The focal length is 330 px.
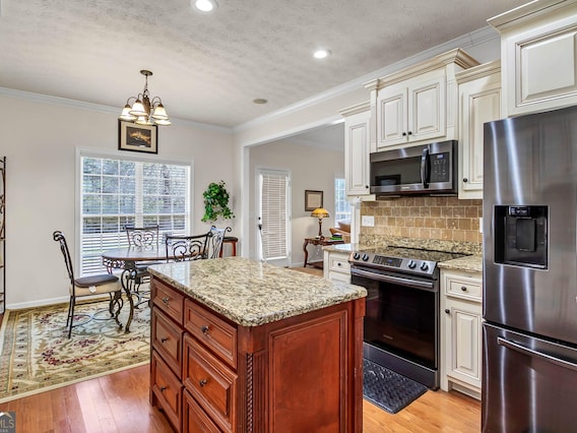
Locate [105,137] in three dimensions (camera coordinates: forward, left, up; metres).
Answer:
(4.62, 2.63, 1.13)

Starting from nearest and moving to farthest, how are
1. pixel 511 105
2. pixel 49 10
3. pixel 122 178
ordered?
pixel 511 105 → pixel 49 10 → pixel 122 178

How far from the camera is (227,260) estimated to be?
2.30 meters

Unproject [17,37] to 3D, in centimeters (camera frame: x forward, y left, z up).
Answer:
(269, 229, 152)

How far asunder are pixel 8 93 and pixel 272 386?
189 inches

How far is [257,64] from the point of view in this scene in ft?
10.9

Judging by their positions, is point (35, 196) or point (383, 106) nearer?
point (383, 106)

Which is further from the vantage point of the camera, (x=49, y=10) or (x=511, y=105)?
(x=49, y=10)

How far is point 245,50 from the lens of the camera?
3.01m

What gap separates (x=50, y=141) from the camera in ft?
13.8

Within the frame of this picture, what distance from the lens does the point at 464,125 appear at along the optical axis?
2493 mm

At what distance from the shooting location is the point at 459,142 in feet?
8.26

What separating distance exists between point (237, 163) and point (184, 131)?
1.04 meters

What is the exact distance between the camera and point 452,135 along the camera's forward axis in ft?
8.31

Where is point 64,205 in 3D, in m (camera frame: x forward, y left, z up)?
(4.31, 3.02, 0.14)

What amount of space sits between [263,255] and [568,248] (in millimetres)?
5410

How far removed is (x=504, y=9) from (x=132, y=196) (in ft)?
15.9

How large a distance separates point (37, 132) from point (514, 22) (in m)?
5.01

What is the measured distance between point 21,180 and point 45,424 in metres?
3.27

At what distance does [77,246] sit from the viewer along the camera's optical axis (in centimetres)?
443

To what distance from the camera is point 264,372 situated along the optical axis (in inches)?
47.4

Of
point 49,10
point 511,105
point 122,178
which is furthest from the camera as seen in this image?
point 122,178

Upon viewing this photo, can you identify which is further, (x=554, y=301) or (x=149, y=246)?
(x=149, y=246)
